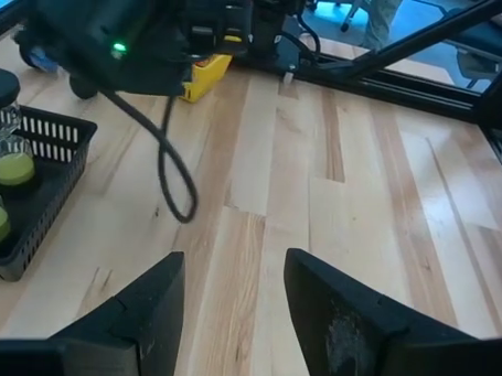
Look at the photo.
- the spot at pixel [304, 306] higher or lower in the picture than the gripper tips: Lower.
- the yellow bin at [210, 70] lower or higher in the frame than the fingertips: Higher.
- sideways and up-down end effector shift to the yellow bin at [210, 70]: 0.7 centimetres to the left, then 5.8 centimetres up.
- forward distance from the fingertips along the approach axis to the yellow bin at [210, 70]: 38.1 centimetres.
